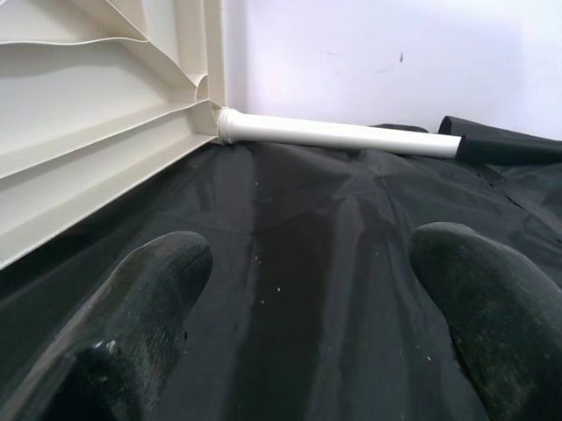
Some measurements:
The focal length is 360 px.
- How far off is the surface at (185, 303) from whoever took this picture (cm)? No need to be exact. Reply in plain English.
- Seen from the camera, the surface at (185, 303) lies at a depth of 8 centimetres.
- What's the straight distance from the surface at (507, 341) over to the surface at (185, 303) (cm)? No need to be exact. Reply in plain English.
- The straight-line distance between the surface at (507, 341) and the surface at (185, 303) is 7 centimetres.
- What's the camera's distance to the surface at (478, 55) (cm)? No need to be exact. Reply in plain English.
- The range from the camera to the surface at (478, 55) is 55 centimetres.
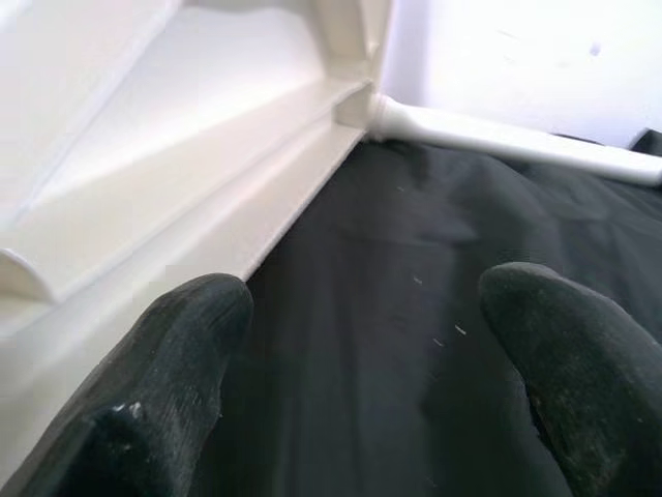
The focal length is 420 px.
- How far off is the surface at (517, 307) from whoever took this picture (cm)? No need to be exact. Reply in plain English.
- Seen from the camera, the surface at (517, 307) lies at a depth of 9 centimetres.
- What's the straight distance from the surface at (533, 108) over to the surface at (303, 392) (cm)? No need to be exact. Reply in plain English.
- The straight-line distance between the surface at (533, 108) and the surface at (303, 392) is 53 centimetres.
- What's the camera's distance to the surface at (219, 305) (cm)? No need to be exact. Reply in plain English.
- The range from the camera to the surface at (219, 305) is 8 centimetres.
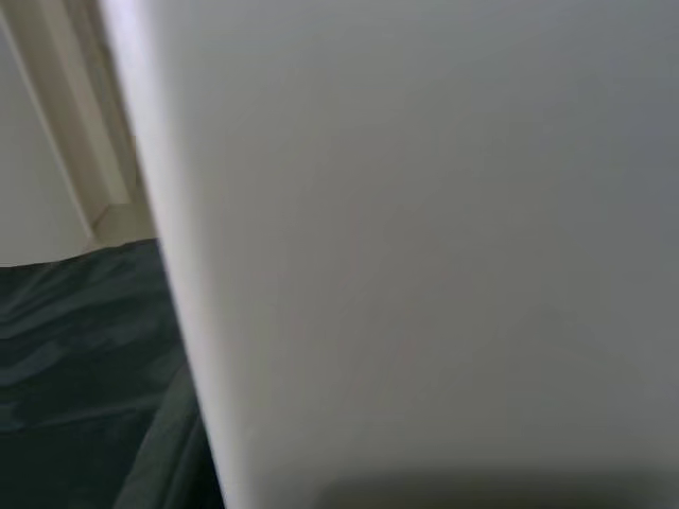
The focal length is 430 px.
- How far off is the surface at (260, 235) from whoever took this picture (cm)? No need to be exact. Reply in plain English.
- Seen from the camera, the surface at (260, 235) lies at a depth of 5 centimetres.
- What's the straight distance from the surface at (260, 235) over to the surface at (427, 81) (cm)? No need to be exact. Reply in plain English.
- The straight-line distance between the surface at (260, 235) and the surface at (427, 81) is 3 centimetres.
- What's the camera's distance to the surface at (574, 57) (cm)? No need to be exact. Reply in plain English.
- The range from the camera to the surface at (574, 57) is 4 centimetres.
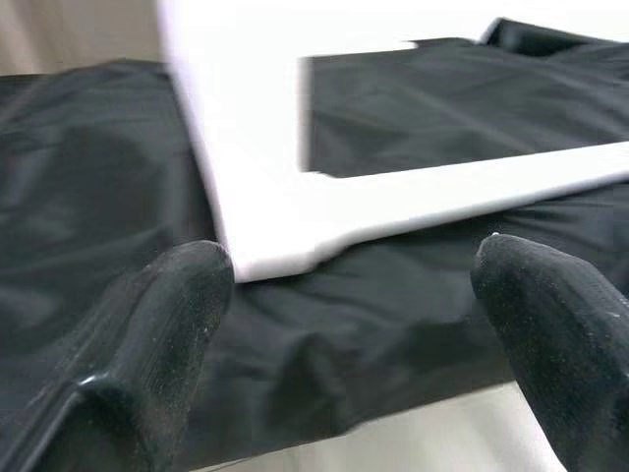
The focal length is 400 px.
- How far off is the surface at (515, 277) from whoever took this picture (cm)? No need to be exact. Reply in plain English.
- Seen from the camera, the surface at (515, 277) lies at a depth of 8 centimetres.
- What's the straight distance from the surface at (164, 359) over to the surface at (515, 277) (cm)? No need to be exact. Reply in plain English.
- The straight-line distance between the surface at (164, 359) and the surface at (515, 277) is 7 centimetres.
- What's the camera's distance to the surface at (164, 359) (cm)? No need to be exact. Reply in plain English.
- The range from the camera to the surface at (164, 359) is 7 centimetres.
